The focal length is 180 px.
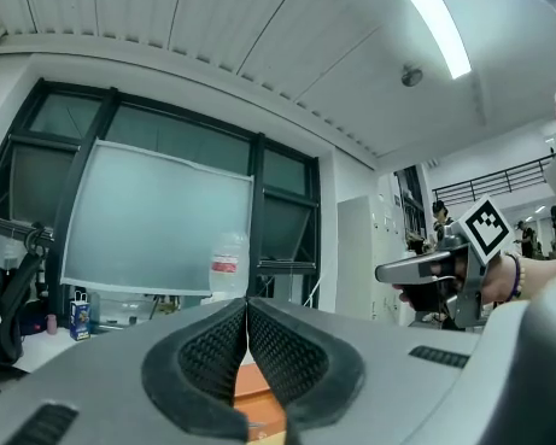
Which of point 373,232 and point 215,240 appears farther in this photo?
point 373,232

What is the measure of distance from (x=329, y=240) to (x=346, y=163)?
116.1cm

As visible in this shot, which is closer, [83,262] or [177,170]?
[83,262]

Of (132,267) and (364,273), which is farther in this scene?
(364,273)

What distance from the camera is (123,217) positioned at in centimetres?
116.2

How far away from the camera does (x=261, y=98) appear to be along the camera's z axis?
1687 mm

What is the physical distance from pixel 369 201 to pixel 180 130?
211.8cm

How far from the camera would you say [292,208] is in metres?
2.265

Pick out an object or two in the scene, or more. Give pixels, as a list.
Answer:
- orange box (250, 385)

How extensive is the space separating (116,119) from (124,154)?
485 mm

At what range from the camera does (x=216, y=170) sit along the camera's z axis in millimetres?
1717

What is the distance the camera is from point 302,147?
92.01 inches

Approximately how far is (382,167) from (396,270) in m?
3.416

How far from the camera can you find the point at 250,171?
2.034 metres

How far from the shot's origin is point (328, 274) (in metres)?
2.135

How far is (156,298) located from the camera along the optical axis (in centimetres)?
136.6

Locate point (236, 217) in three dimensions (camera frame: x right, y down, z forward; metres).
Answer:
(-0.410, -0.048, 1.807)

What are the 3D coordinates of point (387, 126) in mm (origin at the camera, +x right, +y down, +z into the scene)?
(1535, -1266, 2197)
